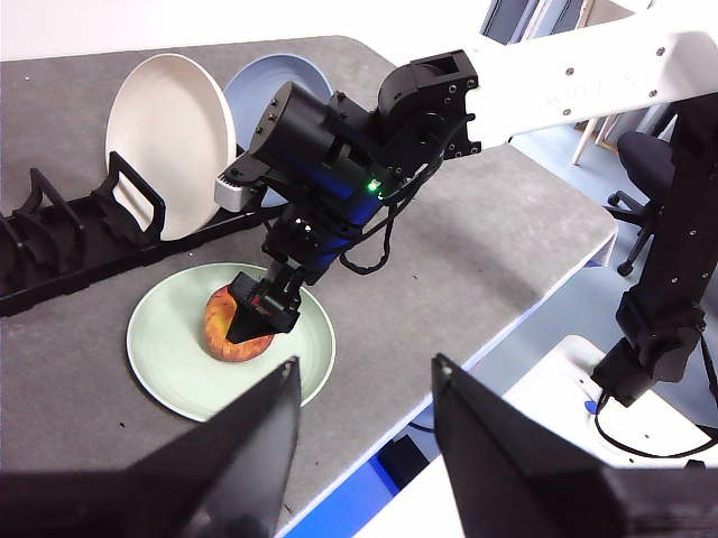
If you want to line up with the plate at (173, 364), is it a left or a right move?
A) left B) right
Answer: A)
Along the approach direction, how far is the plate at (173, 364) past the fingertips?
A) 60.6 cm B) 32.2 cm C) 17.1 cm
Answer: B)
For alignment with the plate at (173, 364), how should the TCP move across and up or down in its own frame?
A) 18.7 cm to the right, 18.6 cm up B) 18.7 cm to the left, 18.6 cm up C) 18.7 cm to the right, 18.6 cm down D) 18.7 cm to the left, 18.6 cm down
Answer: D)
